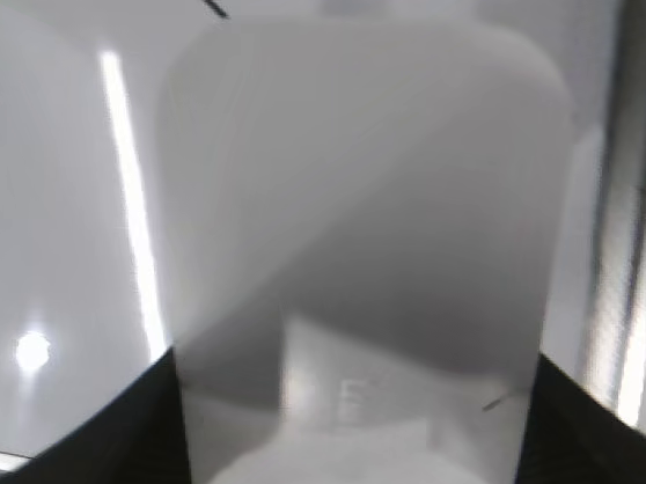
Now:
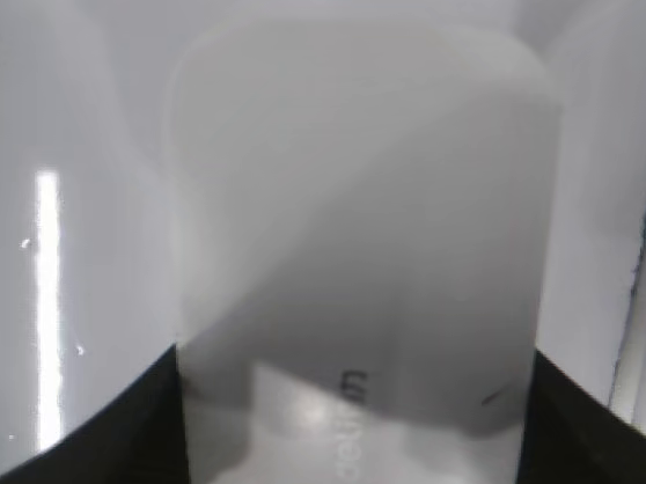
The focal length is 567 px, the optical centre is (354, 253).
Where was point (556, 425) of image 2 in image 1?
on the gripper
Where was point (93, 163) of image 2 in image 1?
out of view
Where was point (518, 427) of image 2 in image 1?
moved
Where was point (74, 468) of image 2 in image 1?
on the gripper
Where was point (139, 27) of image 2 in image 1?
out of view
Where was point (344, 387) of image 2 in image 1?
moved
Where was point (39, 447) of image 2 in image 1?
out of view
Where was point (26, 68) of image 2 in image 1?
out of view
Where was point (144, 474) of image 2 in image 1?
on the gripper
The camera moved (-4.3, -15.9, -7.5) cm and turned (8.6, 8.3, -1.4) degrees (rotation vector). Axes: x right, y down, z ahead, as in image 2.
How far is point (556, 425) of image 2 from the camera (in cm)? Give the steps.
Match in image 1: it moves with the camera, so can't triangulate
Depth by eye ≈ 8.8 cm
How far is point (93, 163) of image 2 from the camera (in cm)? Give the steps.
Match in image 1: out of view, so can't triangulate
Depth by eye ≈ 22.2 cm
